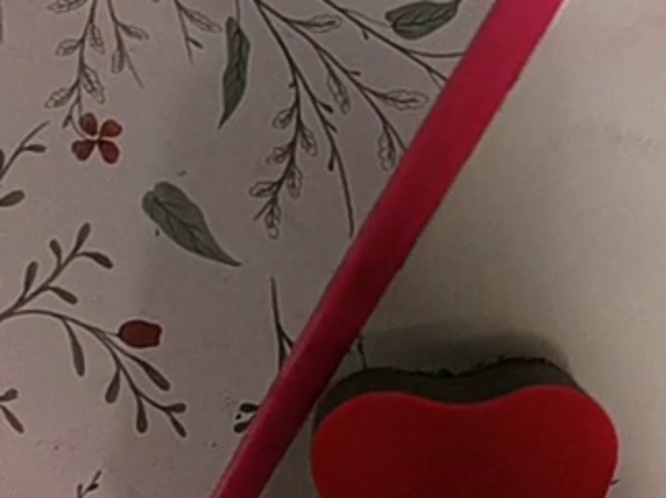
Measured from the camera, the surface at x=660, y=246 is 8.5 cm away.
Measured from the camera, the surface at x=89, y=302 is 17.9 cm away.
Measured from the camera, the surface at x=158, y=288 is 18.6 cm away.
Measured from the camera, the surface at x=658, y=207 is 8.2 cm away.
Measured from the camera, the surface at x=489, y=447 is 8.0 cm away.
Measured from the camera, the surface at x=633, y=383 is 9.7 cm away.
